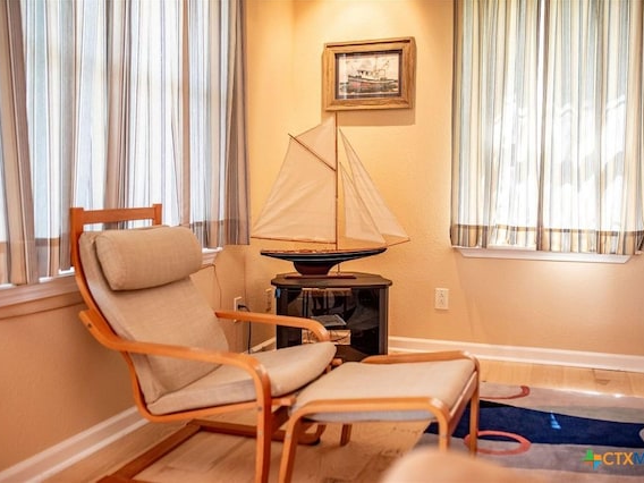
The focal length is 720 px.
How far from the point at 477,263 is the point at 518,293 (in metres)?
0.29

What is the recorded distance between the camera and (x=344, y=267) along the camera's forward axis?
4.44m

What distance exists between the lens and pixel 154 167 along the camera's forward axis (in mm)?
3113

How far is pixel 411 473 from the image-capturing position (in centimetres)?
77

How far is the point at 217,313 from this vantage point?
2950mm

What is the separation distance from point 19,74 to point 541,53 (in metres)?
2.77

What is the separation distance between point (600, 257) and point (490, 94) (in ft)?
3.58

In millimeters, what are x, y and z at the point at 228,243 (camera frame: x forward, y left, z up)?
(3744, 487, -9)

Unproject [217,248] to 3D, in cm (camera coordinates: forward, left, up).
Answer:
(365, 53, -4)

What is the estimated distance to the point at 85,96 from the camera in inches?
104

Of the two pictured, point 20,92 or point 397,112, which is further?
point 397,112

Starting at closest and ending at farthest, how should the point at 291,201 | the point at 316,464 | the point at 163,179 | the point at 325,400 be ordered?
1. the point at 325,400
2. the point at 316,464
3. the point at 163,179
4. the point at 291,201

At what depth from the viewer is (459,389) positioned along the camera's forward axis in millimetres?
2269

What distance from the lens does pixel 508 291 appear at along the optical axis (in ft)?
13.7

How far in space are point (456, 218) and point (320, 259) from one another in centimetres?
90

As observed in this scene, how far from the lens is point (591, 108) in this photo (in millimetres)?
3878

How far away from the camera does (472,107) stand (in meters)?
4.10

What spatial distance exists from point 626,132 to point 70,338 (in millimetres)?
2942

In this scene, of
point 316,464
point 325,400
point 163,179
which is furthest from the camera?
point 163,179

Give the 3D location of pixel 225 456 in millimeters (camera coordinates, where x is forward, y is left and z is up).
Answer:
(2775, 374, -829)

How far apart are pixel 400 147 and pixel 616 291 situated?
1.47 metres
